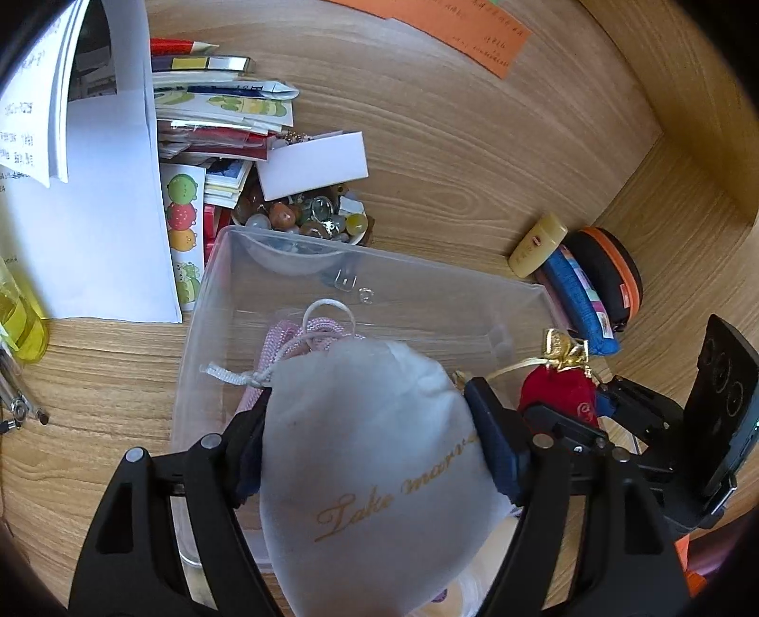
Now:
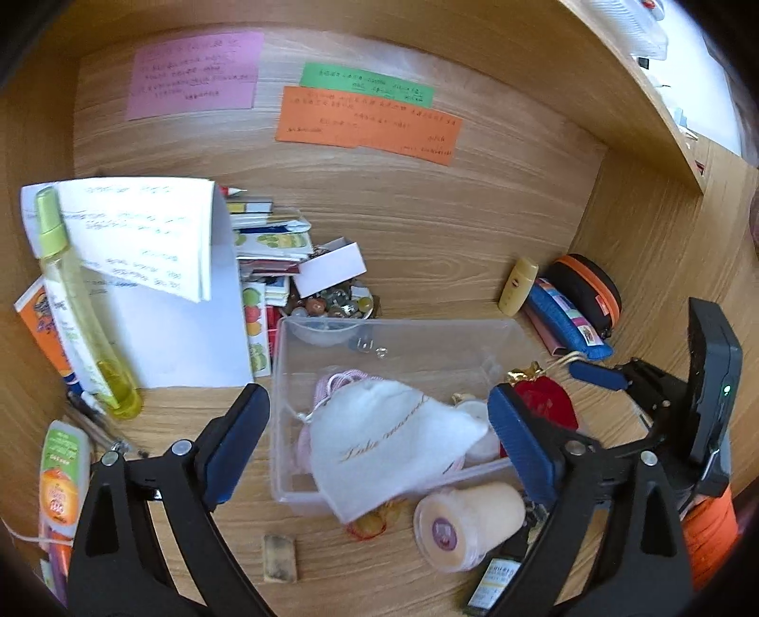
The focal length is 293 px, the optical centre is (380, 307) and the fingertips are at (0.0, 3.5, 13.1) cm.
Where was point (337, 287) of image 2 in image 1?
[321, 193]
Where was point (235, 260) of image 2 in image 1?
[156, 116]
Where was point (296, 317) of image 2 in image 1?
[252, 228]
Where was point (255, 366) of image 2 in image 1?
[185, 296]
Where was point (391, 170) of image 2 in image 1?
[429, 60]
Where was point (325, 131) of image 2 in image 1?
out of view
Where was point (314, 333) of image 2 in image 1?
[274, 255]
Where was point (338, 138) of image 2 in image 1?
[368, 2]
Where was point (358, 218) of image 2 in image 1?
[369, 110]
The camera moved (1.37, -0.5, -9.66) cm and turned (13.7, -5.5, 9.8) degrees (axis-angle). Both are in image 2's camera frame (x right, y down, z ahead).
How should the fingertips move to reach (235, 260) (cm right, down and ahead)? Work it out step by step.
Same point in image 1: (156, 116)
Lens distortion: too large to triangulate
Depth by eye ≈ 18.5 cm
Right of the camera ≈ -10.2 cm
Down from the camera ≈ -3.3 cm
From the fingertips = (right, down, depth) − fingertips = (-10.2, -3.3, 18.5) − (0.0, 3.5, 13.1) = (-10.2, -6.8, 5.4) cm
If I closed now, would that point be between the fingertips? no
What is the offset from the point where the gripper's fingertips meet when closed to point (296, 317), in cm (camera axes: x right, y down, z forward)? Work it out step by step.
Same point in image 1: (252, 228)
Lens distortion: too large to triangulate
Depth by eye ≈ 25.8 cm
Right of the camera ≈ -7.6 cm
Down from the camera ≈ 0.9 cm
From the fingertips = (right, down, depth) − fingertips = (-7.6, 0.9, 25.8) − (0.0, 3.5, 13.1) = (-7.6, -2.6, 12.7) cm
If I closed now, would that point be between the fingertips? no
